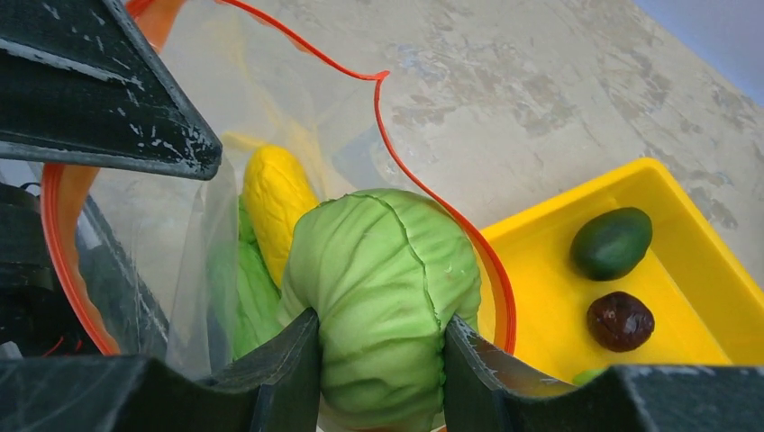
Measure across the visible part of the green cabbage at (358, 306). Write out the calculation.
Real span ≈ 7.3 cm
Opposite edges: (282, 299), (475, 319)
Apparent span = √((475 − 282)² + (319 − 299)²) = 194 px
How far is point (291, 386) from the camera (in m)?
0.086
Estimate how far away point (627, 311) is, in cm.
32.9
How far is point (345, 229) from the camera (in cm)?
13.3
